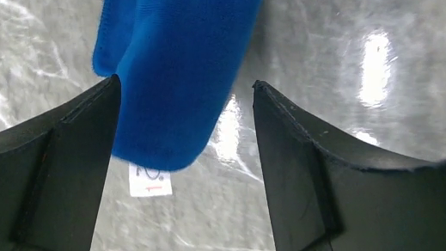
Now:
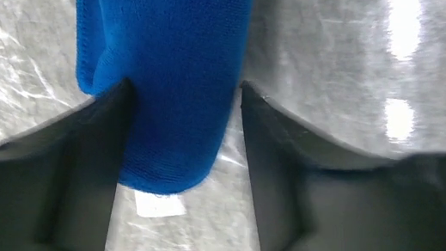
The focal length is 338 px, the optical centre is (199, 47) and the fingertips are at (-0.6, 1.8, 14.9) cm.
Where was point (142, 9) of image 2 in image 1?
[177, 3]
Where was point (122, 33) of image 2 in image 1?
[156, 21]
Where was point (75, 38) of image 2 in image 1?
[97, 26]
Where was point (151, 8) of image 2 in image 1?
[185, 4]
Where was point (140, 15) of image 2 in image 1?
[175, 8]
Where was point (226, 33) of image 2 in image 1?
[242, 31]
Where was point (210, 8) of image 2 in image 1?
[233, 10]
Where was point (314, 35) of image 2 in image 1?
[302, 46]
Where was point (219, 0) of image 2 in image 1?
[240, 5]
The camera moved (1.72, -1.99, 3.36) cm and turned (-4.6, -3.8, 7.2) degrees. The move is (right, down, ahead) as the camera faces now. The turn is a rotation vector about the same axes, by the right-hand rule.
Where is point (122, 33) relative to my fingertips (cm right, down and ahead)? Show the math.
Same point in image 1: (156, 21)
Lens distortion: small
Without the rotation = (156, 21) rotated by (4.6, 3.8, -7.2) degrees = (174, -2)
Disparity in x = 174 − 122 = 52 px
Pixels from centre = 174 − 199 = -25 px
Depth = (focal length × move right − pixels from centre × move ahead) ÷ disparity = (338 × 1.72 − (-25) × 3.36) ÷ 52 = (581.36 − (-84)) ÷ 52 = 665.36 ÷ 52 = 12.8 cm
Right of the camera = (x − centre x) × depth ÷ focal length = (122 − 199) × 12.8 ÷ 338 = -2.9 cm
Down from the camera = (y − centre y) × depth ÷ focal length = (33 − 47) × 12.8 ÷ 338 = -0.5 cm
From the fingertips = (right, down, depth) − fingertips = (-2.9, -0.5, 12.8) − (-0.6, 1.8, 14.9) = (-2.3, -2.3, -2.1) cm
Between the fingers? no
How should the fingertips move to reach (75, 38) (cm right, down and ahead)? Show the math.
Same point in image 1: (97, 26)
Lens distortion: small
Without the rotation = (97, 26) rotated by (4.6, 3.8, -7.2) degrees = (117, 11)
Disparity in x = 117 − 75 = 42 px
Pixels from centre = 117 − 199 = -82 px
Depth = (focal length × move right − pixels from centre × move ahead) ÷ disparity = (338 × 1.72 − (-82) × 3.36) ÷ 42 = (581.36 − (-275.52)) ÷ 42 = 856.88 ÷ 42 = 20.4 cm
Right of the camera = (x − centre x) × depth ÷ focal length = (75 − 199) × 20.4 ÷ 338 = -7.5 cm
Down from the camera = (y − centre y) × depth ÷ focal length = (38 − 47) × 20.4 ÷ 338 = -0.5 cm
From the fingertips = (right, down, depth) − fingertips = (-7.5, -0.5, 20.4) − (-0.6, 1.8, 14.9) = (-6.9, -2.3, 5.5) cm
Between the fingers? no
